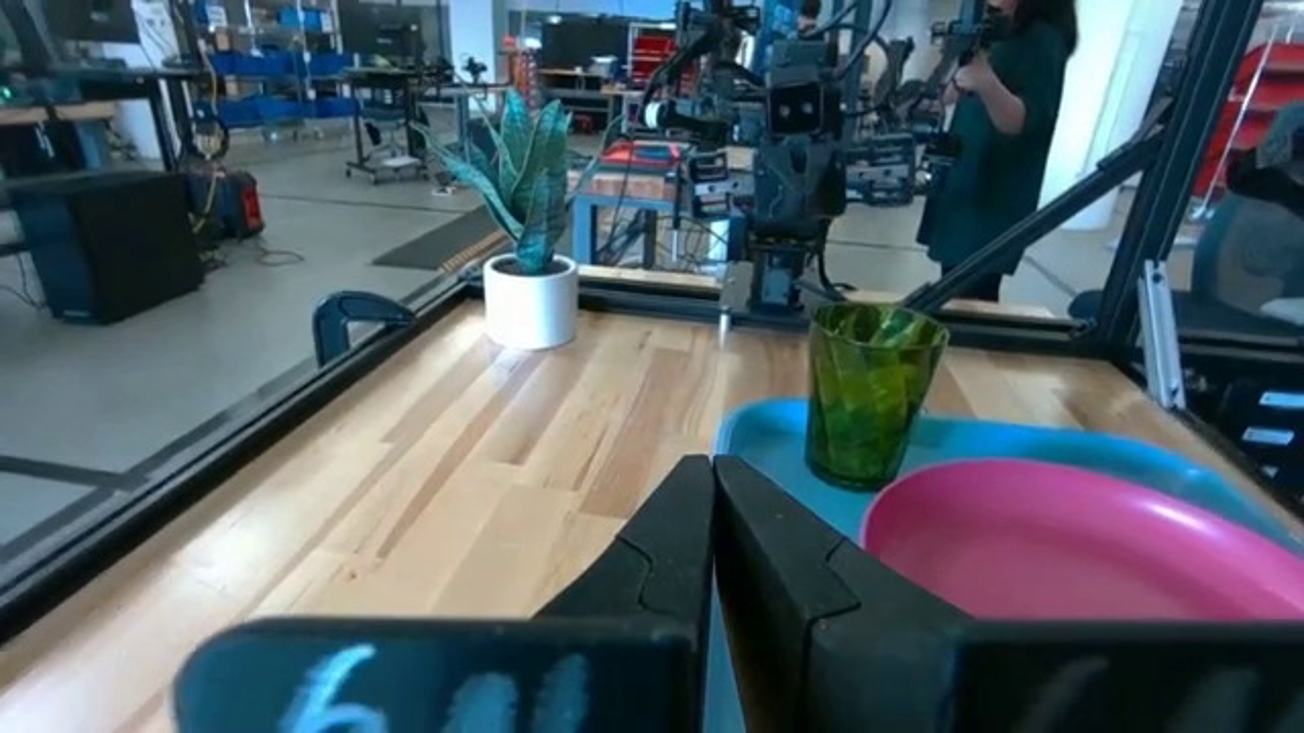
Pushing the dark green cup over toward the green plant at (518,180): left or right, camera view?
Answer: left
In a mirrored, selfie-style preview of this shot, which way from the dark green cup is the green plant: left or right?
Answer: right
If the image is covered over from the bottom upward, is the dark green cup hidden before the green plant?
Answer: yes
